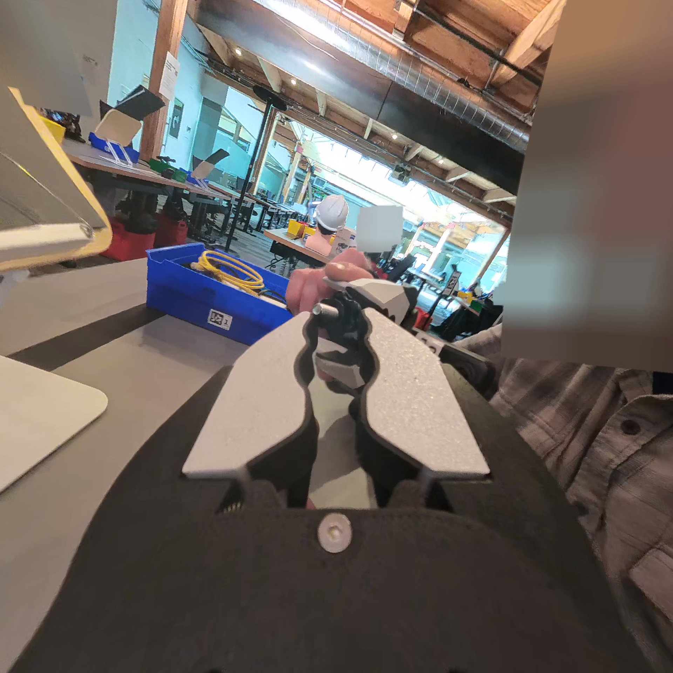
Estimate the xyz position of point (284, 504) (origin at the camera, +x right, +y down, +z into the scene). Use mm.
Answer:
(-52, 170, 285)

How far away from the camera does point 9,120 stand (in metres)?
0.235

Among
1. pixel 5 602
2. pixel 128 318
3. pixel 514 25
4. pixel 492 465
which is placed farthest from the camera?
pixel 514 25

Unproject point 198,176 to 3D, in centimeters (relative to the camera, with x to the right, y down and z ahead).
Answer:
(-157.9, -183.6, 324.0)

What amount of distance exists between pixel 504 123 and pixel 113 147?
395.1cm

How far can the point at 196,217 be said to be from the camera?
3.868 m

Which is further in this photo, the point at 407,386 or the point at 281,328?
the point at 281,328

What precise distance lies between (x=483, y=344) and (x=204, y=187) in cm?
391.0

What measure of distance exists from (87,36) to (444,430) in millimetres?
7800

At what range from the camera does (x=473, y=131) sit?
3739mm

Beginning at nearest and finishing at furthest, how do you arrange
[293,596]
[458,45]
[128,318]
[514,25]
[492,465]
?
[293,596] < [492,465] < [128,318] < [514,25] < [458,45]

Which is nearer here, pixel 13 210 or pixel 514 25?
pixel 13 210

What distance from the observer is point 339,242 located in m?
2.114

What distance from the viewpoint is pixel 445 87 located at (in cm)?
313.0

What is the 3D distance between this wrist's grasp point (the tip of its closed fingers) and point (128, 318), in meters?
0.470

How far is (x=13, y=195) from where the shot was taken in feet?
0.695

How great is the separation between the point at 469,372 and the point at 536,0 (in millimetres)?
4323

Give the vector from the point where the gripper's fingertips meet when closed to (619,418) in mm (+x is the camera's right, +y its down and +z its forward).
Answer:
(264, 87, 122)

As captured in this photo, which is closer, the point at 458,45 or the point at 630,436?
the point at 630,436

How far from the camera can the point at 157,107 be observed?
2062mm

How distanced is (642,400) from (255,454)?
1.142ft

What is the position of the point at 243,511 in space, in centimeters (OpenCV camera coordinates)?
(-1.7, 3.2, 5.2)

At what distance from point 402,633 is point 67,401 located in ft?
1.249

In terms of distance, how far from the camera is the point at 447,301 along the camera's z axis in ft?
16.283

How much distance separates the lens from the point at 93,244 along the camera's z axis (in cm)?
27.4

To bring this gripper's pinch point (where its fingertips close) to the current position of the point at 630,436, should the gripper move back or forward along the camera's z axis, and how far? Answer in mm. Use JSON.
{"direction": "forward", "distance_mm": 114}

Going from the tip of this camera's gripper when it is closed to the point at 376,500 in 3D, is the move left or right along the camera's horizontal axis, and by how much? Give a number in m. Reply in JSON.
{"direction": "right", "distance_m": 0.049}
